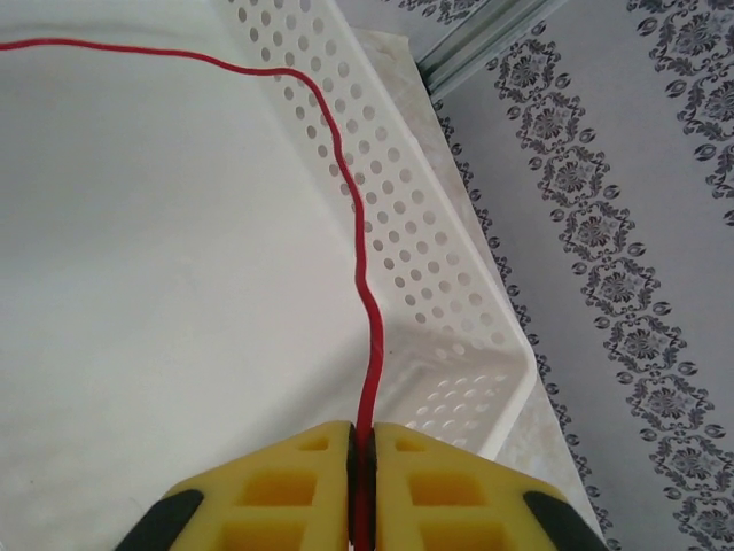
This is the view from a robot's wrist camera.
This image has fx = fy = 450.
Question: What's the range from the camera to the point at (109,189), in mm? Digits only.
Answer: 223

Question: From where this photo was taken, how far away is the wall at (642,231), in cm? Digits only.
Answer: 41.7

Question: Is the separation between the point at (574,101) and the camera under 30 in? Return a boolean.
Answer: true

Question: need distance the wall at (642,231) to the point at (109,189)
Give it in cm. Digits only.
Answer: 43.5

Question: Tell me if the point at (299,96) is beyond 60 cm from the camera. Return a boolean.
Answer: false

